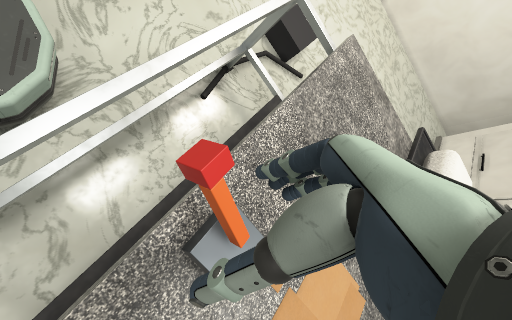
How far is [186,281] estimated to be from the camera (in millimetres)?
468

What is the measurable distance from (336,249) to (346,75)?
3.256 ft

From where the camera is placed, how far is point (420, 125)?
315.0cm

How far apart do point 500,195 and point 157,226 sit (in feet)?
10.01

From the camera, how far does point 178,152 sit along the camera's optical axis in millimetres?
1235

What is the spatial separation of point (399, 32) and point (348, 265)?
11.746 feet

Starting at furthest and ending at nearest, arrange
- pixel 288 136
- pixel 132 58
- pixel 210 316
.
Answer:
pixel 132 58 > pixel 288 136 > pixel 210 316

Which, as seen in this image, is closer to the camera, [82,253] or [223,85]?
[82,253]

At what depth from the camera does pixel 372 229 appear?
6.4cm

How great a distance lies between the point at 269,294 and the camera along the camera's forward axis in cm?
57.1

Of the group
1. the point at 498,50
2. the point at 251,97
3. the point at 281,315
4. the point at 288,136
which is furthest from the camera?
the point at 498,50

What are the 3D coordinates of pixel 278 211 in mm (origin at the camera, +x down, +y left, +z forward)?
(136, -59, 629)

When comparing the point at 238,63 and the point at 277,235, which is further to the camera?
the point at 238,63

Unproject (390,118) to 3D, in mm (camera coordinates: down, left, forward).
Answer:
(-190, -617, 1094)

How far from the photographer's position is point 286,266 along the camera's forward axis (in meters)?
0.09

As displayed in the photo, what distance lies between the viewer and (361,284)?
0.77 meters

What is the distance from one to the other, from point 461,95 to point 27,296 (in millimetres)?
4540

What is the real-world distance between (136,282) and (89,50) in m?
1.11

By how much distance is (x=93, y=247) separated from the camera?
96.8cm

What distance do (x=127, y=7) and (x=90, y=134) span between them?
2.272 ft

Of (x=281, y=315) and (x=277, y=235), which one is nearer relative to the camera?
(x=277, y=235)

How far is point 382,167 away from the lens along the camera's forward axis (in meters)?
0.08

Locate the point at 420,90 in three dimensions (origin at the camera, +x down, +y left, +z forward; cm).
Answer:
(-98.1, -232.3, 336.7)
